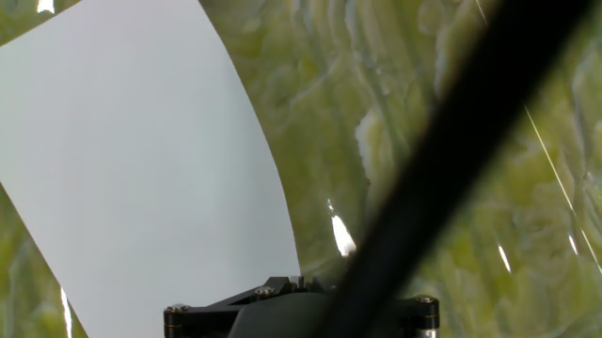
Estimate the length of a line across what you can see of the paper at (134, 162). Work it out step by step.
Physical span ≈ 20.4 cm
Edge pixels: (22, 215), (251, 109)
Span in the image = √((251 - 22)² + (215 - 109)²) = 252 px
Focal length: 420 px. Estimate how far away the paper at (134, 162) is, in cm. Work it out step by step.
Depth = focal length · physical span / span in the image = 420 · 20.4 / 252 = 34.0 cm
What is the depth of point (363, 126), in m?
0.36
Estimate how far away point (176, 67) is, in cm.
35.2
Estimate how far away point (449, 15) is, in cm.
36.2
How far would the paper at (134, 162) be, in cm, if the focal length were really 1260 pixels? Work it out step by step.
Depth = focal length · physical span / span in the image = 1260 · 20.4 / 252 = 102.0 cm
